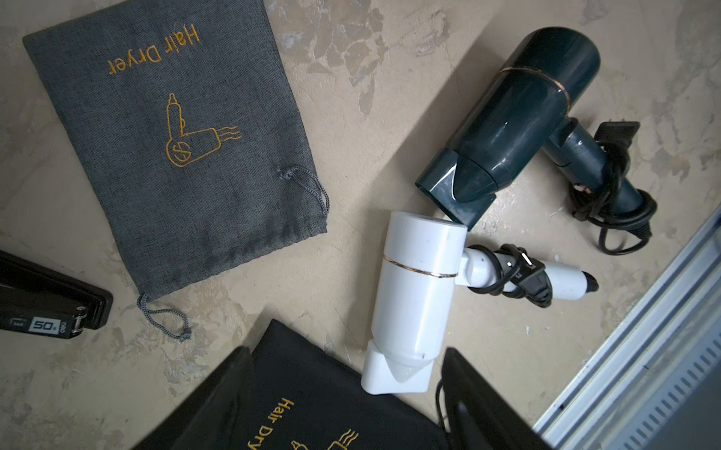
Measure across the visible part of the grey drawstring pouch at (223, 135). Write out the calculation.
True size ≈ 20.2 cm
Edge pixels: (95, 192), (295, 104)
Apparent size = √((295 - 95)² + (192 - 104)²) = 219 px
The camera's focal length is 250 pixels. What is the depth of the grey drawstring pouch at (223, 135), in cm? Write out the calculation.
Depth = focal length · true size / apparent size = 250 · 20.2 / 219 = 23.1 cm
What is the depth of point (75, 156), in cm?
23.6
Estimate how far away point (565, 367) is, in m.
0.29
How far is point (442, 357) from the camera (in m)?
0.28
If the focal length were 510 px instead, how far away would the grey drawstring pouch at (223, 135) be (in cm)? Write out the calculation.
Depth = focal length · true size / apparent size = 510 · 20.2 / 219 = 47.0 cm
